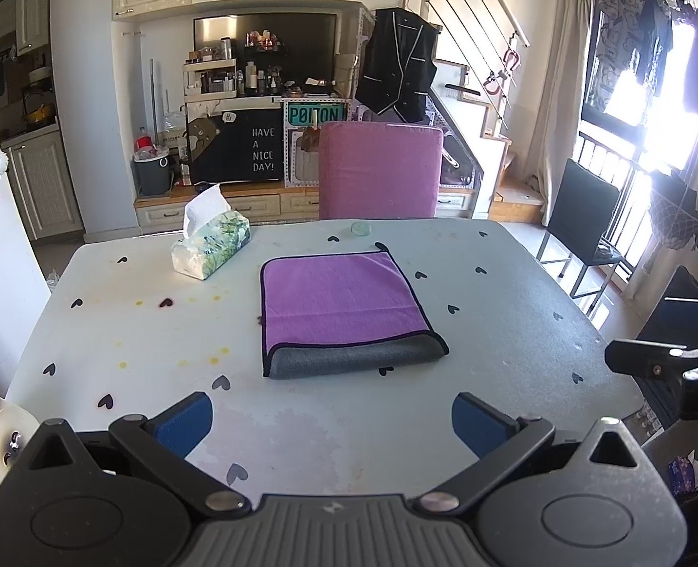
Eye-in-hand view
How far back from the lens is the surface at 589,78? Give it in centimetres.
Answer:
That's 215.5 cm.
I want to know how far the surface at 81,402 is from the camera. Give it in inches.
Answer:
Around 17.0 in.
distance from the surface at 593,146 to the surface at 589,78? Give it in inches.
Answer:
About 23.6 in apart.
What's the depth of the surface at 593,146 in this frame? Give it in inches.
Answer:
That's 93.1 in.
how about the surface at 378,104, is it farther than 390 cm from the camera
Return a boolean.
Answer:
false
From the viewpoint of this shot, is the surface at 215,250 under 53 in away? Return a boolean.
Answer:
true
